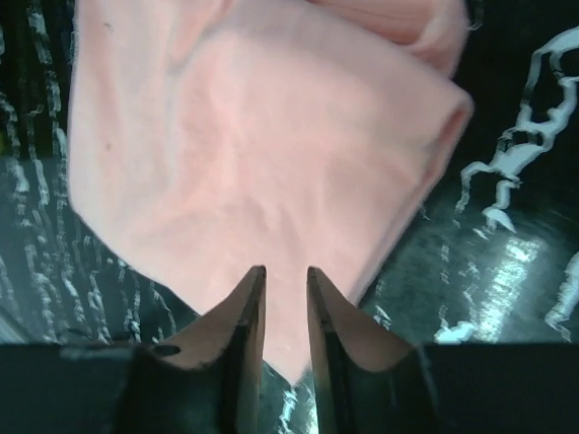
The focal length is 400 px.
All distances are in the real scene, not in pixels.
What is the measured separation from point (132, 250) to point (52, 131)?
0.631 ft

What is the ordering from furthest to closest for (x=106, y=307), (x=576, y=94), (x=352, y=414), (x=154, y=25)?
(x=106, y=307) > (x=154, y=25) > (x=576, y=94) > (x=352, y=414)

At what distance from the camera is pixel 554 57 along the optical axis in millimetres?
144

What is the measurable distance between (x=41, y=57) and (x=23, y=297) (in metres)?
0.39

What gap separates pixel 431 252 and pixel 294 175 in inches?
3.05

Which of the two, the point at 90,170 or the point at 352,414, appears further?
the point at 90,170

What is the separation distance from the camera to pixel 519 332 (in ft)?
0.59

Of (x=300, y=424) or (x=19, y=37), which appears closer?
(x=300, y=424)

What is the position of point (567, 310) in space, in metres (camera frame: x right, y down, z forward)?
(0.119, 0.040, 0.167)

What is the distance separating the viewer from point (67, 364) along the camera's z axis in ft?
0.11

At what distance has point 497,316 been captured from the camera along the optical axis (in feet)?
0.61

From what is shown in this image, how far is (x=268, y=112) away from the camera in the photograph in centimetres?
18.0

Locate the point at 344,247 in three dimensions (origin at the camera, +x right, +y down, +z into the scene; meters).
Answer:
(0.025, 0.014, 0.183)

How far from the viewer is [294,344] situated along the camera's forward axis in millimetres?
228

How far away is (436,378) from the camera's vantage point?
0.126 feet

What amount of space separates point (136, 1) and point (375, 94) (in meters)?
0.14

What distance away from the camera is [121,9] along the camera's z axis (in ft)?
0.70

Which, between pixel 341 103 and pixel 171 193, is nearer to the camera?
pixel 341 103

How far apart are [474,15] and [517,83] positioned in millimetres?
32

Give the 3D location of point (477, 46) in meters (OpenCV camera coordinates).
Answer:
(0.075, -0.068, 0.157)

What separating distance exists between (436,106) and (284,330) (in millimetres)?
144

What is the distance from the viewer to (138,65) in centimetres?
22.0

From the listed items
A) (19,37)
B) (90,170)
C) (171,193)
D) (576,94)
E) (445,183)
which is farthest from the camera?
(19,37)
